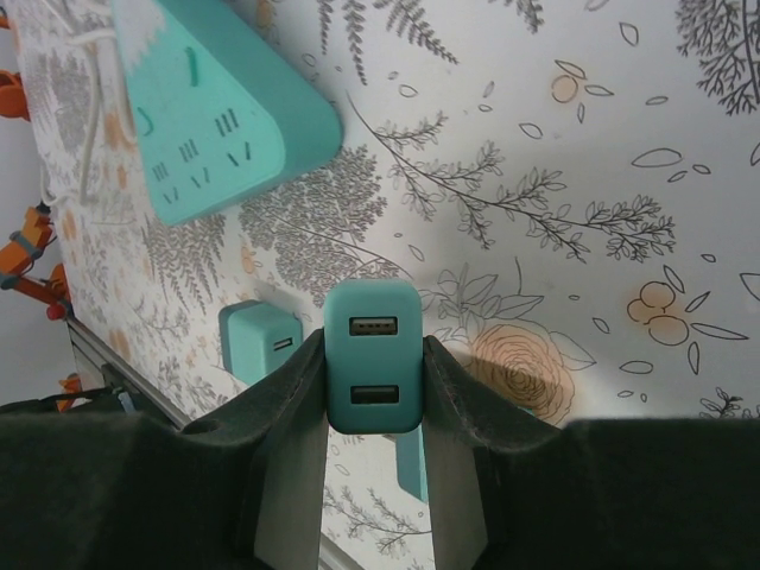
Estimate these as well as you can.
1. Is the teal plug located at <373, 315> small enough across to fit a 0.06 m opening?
yes
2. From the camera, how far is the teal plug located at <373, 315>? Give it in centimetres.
12.2
